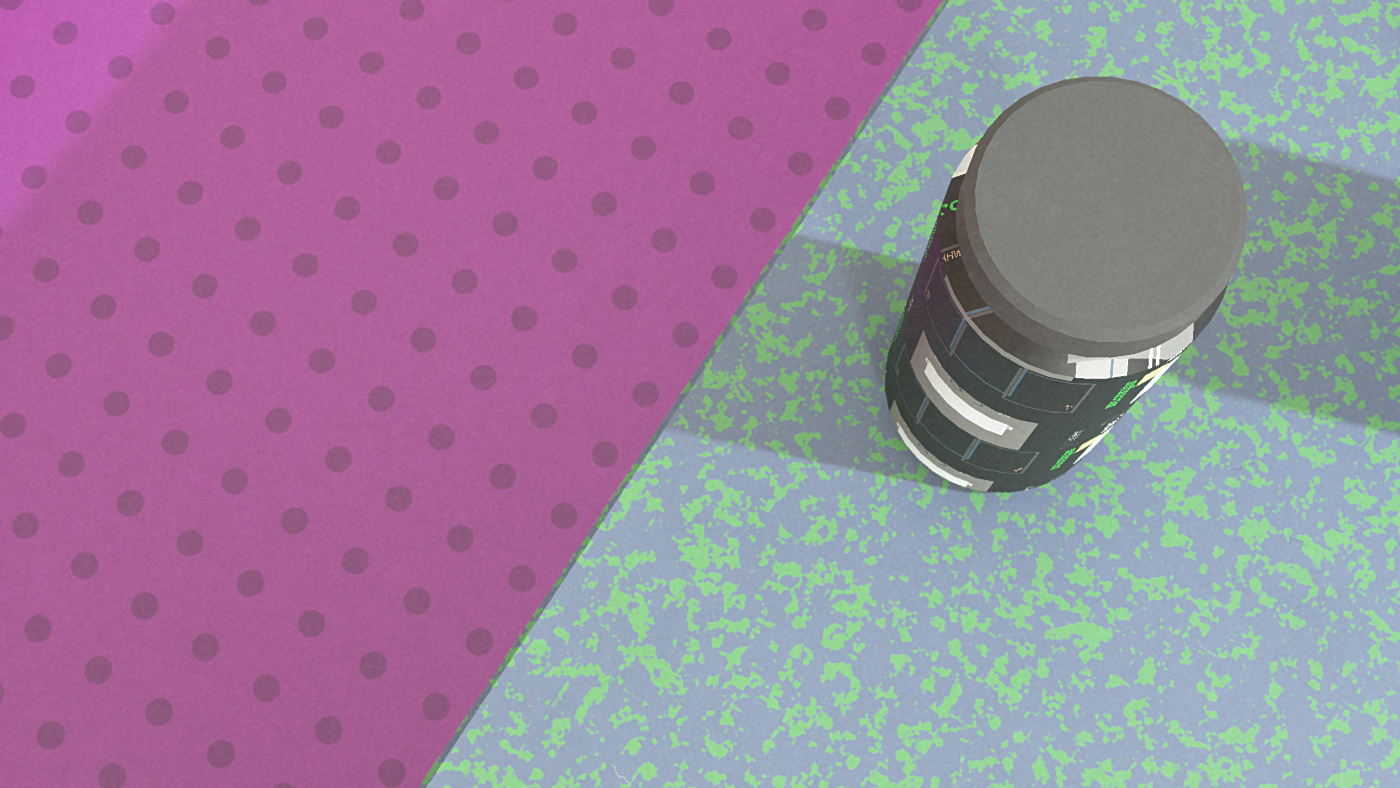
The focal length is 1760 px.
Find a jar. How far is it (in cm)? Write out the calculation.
Position in the image: (1062, 279)
Edge pixels: (946, 192), (1162, 373)
Apparent span = sqrt((1162 - 946)**2 + (373 - 192)**2) = 282 px
Real span ~ 5.8 cm
Distance from the camera = focal length * real span / apparent span = 1760 * 5.8 / 282 = 36.2 cm
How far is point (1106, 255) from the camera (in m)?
0.346
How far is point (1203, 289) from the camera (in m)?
0.344
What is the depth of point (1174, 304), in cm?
34.3
